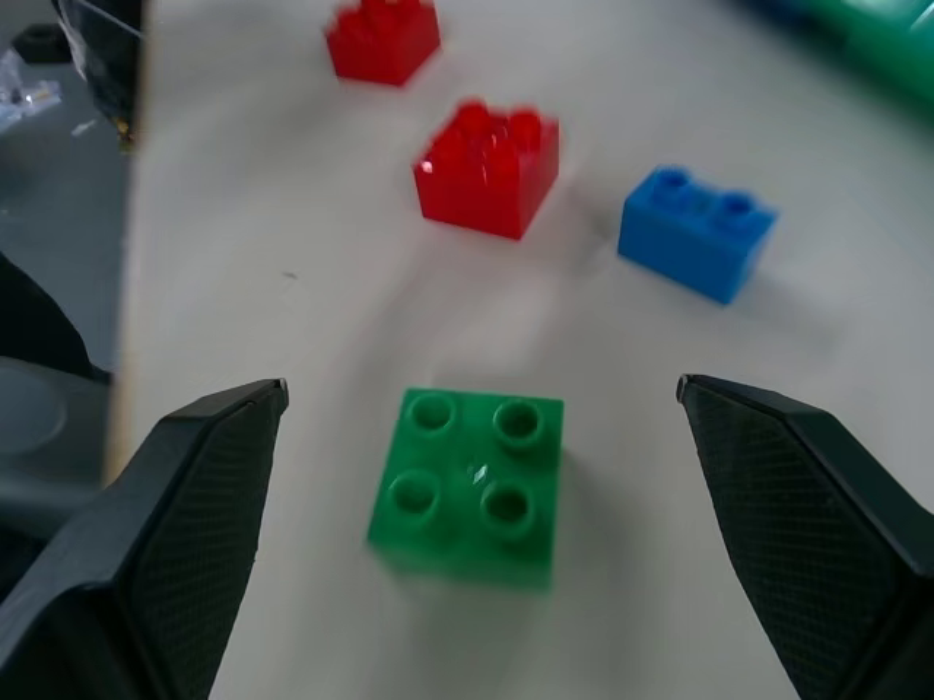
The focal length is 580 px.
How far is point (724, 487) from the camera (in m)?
0.088
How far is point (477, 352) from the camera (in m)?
0.142
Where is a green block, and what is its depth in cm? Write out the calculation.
Pixel: (467, 486)
Opposite edges: (381, 477), (558, 495)
Span in pixels = √((558 - 381)² + (495 - 477)²) = 178 px
Physical span ≈ 3.1 cm
Depth = focal length × physical span / span in pixels = 580 × 3.1 / 178 = 10.1 cm
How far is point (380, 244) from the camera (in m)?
0.168
